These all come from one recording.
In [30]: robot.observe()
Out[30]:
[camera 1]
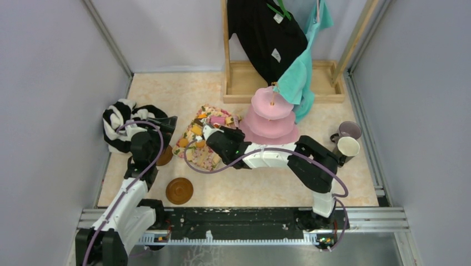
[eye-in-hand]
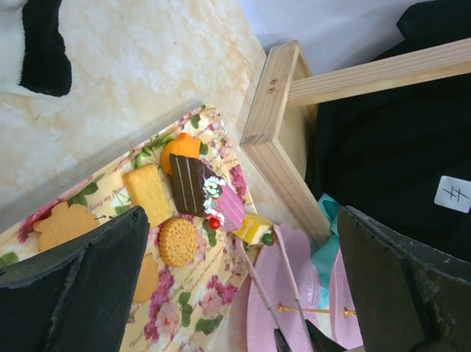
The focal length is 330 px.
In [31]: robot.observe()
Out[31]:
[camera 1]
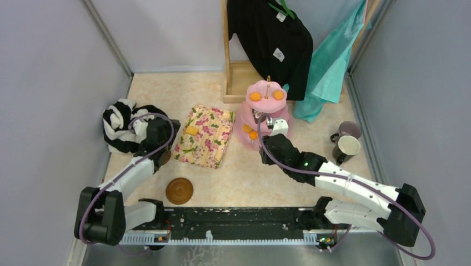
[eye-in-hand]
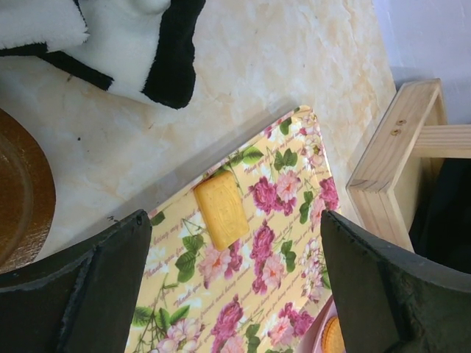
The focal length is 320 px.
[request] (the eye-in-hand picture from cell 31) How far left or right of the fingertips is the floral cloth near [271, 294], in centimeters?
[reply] Measured left/right from the fingertips, the floral cloth near [271, 294] sits 3.5 cm right.
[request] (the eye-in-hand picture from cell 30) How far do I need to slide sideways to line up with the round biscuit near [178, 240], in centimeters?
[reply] Measured sideways from the fingers, the position of the round biscuit near [178, 240] is 6.1 cm left.
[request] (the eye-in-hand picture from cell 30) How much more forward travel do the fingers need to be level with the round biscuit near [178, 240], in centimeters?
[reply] The axial distance from the jaws to the round biscuit near [178, 240] is 7.1 cm.
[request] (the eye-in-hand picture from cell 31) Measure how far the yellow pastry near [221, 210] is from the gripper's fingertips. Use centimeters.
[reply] From the end effector fingertips to the yellow pastry near [221, 210] it is 9.8 cm.
